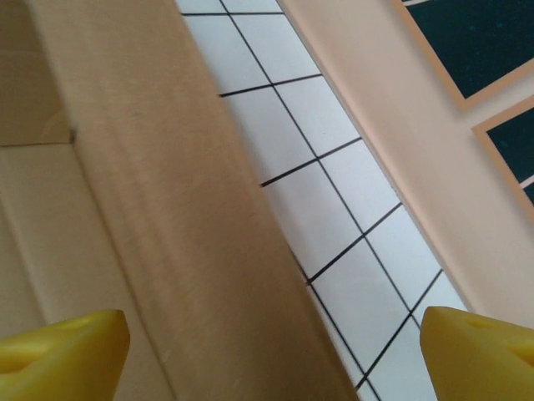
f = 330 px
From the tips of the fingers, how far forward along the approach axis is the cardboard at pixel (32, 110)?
12.9 cm.
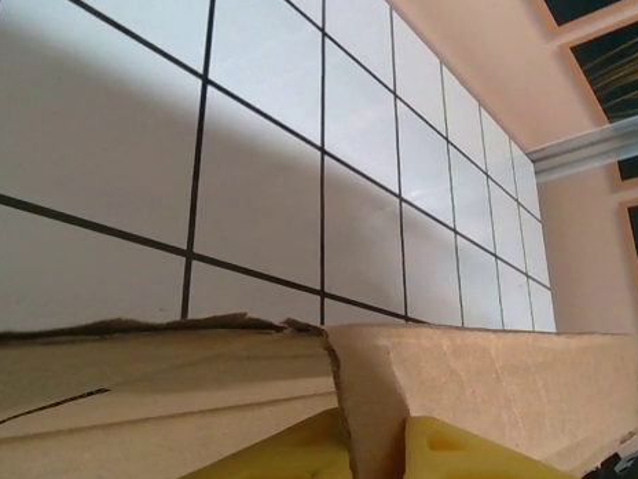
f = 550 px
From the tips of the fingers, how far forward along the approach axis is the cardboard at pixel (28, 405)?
6.8 cm.
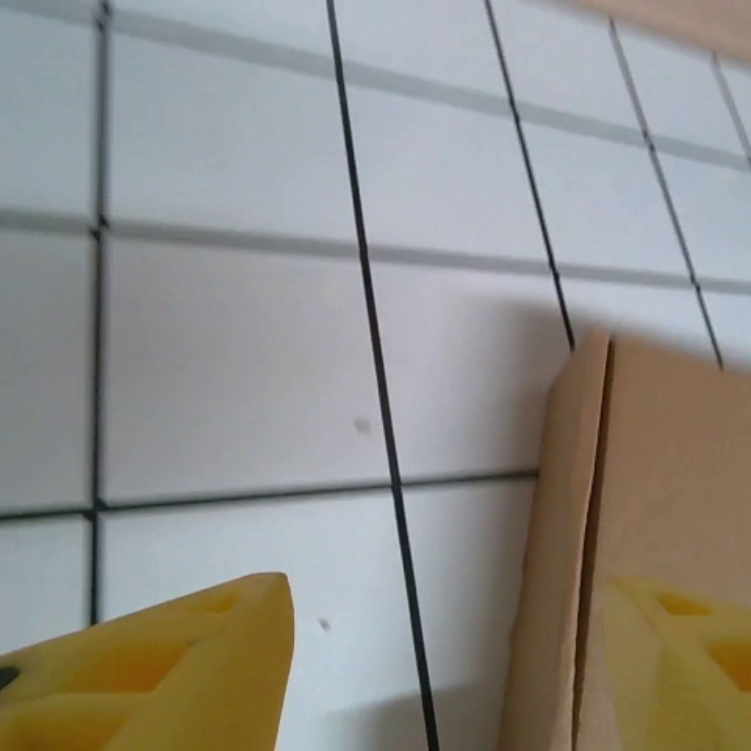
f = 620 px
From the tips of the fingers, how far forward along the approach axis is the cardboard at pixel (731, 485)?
12.2 cm.
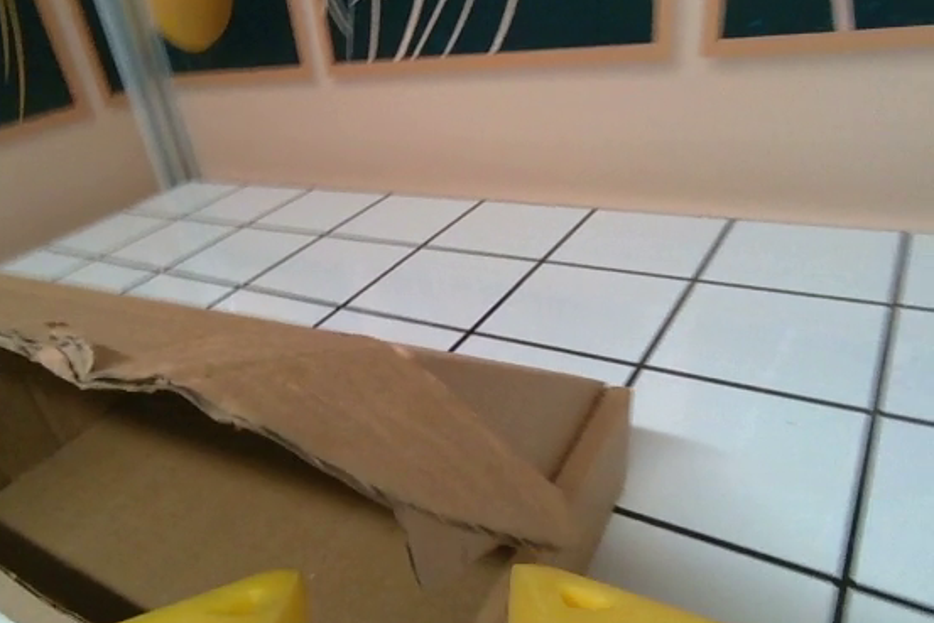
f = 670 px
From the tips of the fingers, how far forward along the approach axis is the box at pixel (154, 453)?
20.2 cm.
